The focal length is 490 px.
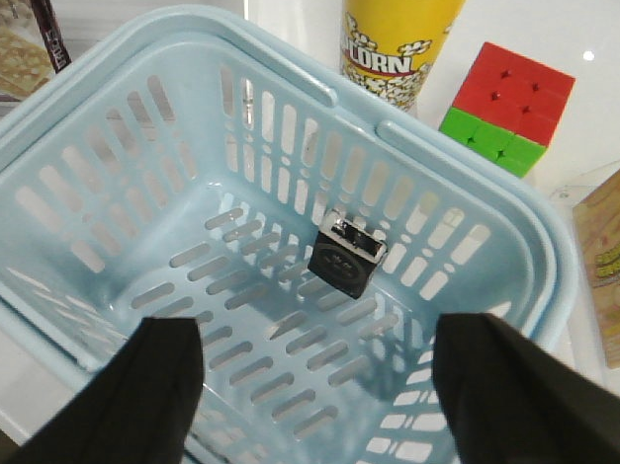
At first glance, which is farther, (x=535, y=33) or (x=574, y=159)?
(x=535, y=33)

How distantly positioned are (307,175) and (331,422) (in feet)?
0.65

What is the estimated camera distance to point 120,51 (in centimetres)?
30.1

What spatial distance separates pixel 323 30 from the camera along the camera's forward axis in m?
0.57

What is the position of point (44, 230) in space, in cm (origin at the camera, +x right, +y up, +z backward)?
(-17.4, 0.1, -32.2)

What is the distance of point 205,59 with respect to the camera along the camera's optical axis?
0.34 metres

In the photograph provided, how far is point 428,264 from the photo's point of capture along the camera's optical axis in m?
0.37

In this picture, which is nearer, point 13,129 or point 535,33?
point 13,129

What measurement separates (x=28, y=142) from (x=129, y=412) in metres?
0.25

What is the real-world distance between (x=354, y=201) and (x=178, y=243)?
6.87 inches

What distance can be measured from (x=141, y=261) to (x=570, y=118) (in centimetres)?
47.1

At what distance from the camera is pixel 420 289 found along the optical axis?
0.41 meters

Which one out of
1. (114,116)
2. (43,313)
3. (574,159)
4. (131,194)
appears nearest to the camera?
(43,313)

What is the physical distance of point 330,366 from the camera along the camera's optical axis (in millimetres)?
409

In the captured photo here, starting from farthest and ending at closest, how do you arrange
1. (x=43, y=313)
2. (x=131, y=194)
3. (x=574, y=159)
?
(x=574, y=159) > (x=131, y=194) > (x=43, y=313)

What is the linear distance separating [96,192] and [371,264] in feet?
0.68

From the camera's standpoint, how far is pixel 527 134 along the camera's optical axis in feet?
1.35

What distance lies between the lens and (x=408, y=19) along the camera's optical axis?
385mm

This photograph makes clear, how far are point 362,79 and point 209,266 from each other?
23.0cm

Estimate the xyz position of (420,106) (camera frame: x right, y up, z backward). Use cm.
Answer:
(12.1, 13.8, -53.2)

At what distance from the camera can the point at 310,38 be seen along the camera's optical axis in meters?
0.56

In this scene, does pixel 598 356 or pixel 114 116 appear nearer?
pixel 114 116

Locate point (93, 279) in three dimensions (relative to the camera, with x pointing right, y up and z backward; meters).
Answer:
(-0.175, -0.039, -0.396)
